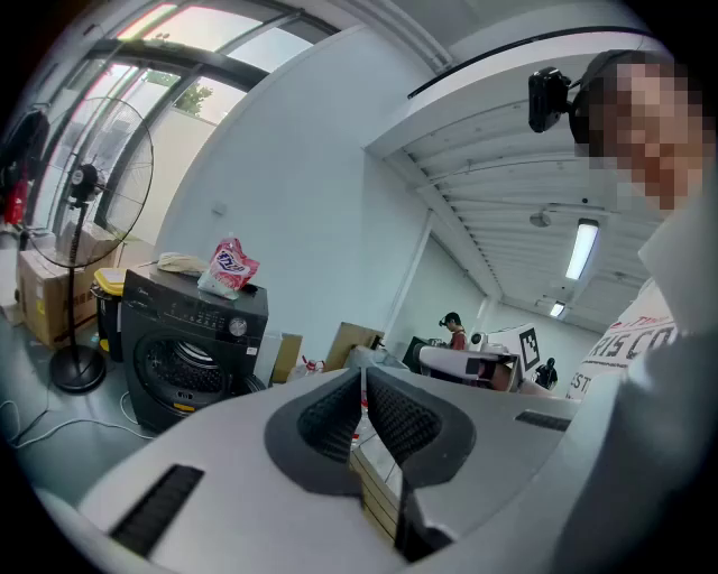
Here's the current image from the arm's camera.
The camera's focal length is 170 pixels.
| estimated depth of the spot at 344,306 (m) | 1.69 |
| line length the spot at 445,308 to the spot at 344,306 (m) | 2.14 |
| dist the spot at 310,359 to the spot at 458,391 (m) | 1.74 |
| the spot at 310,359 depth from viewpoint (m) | 1.58 |
